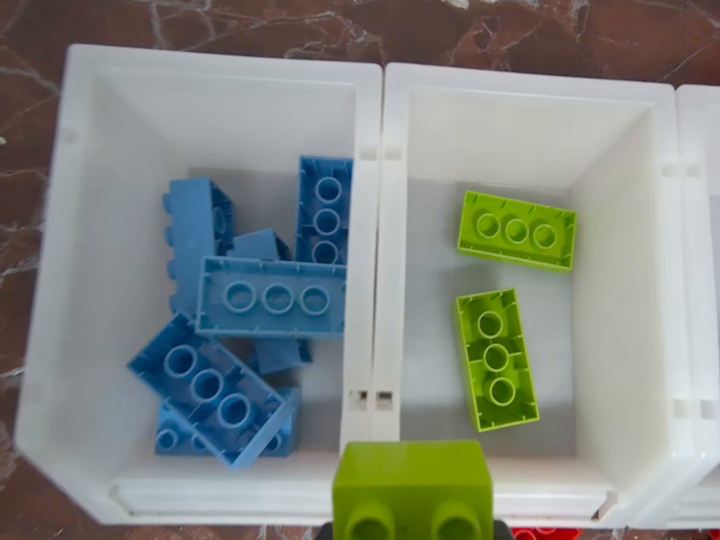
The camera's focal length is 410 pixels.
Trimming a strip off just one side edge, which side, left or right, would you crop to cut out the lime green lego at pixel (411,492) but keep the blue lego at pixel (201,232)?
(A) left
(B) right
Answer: B
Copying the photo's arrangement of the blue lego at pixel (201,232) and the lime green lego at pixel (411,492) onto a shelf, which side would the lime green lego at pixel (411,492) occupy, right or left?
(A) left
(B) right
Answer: B
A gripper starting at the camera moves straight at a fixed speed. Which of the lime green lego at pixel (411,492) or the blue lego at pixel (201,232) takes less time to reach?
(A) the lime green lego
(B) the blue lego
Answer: A
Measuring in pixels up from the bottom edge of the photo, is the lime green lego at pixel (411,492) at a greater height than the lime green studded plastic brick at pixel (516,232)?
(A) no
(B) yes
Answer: A
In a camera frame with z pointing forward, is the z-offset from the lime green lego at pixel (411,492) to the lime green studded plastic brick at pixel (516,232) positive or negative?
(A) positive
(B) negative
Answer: A
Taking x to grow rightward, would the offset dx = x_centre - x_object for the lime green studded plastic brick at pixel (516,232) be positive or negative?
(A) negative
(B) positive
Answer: A
